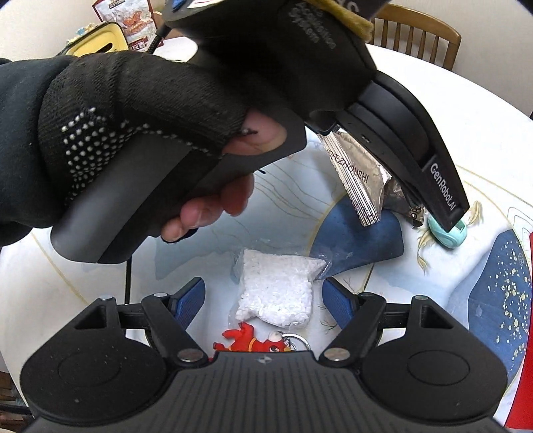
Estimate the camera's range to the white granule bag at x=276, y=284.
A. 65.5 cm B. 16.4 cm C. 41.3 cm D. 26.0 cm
B. 16.4 cm
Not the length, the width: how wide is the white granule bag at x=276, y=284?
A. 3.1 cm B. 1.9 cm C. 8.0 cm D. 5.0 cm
D. 5.0 cm
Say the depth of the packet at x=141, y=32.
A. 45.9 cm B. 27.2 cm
A. 45.9 cm
